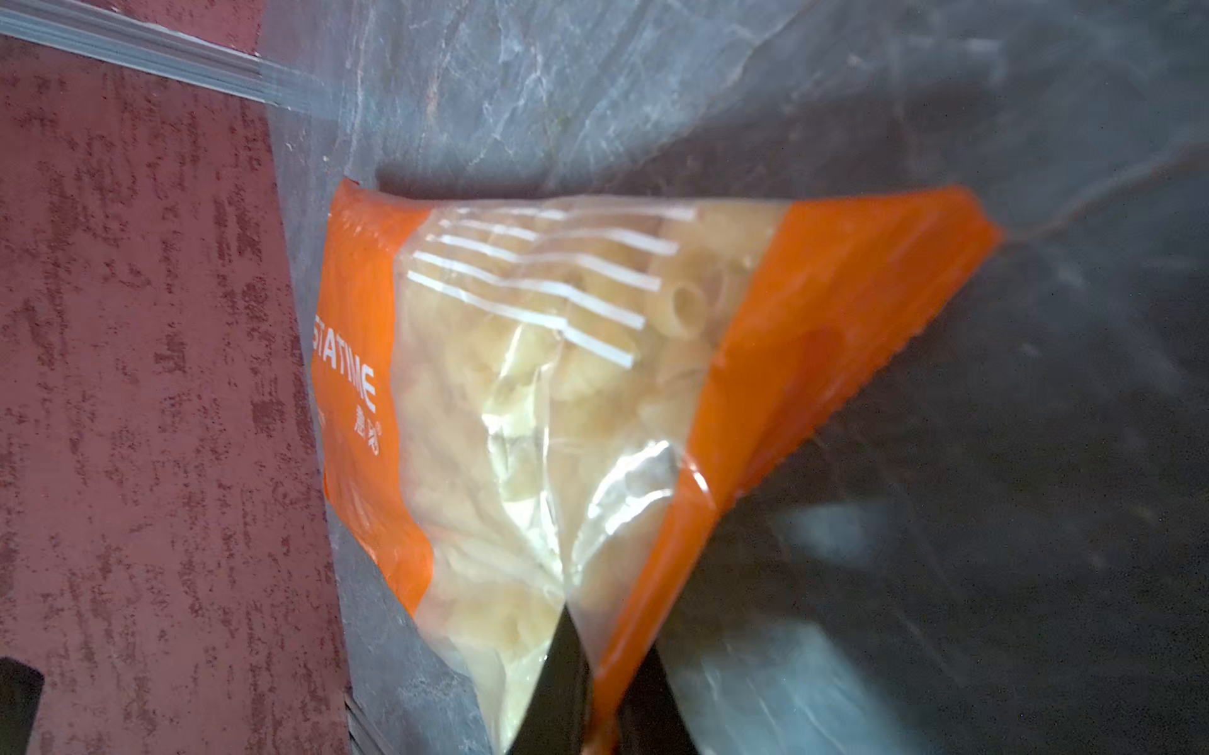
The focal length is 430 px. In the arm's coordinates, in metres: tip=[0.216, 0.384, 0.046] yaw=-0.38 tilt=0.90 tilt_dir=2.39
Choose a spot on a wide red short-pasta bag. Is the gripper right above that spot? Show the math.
Wide red short-pasta bag: at (510, 423)
Where the gripper would land: (677, 554)
Error right in the picture ≈ -0.022 m
Error up in the picture ≈ 0.037 m
Picture right, in the arm's axes = (cos(yaw), sin(yaw)) = (cos(-0.38), sin(-0.38)) = (0.929, -0.371)
Picture up, in the arm's axes = (-sin(yaw), cos(yaw)) = (0.371, 0.929)
Move = error right * picture right + error up * picture up = -0.022 * (0.929, -0.371) + 0.037 * (0.371, 0.929) = (-0.007, 0.043) m
Goal = tip + move = (0.216, 0.384) + (-0.007, 0.043) = (0.209, 0.427) m
Length of the move = sqrt((-0.007)^2 + 0.043^2) = 0.044 m
Lined up (within 0.02 m)? 0.044 >= 0.02, so no
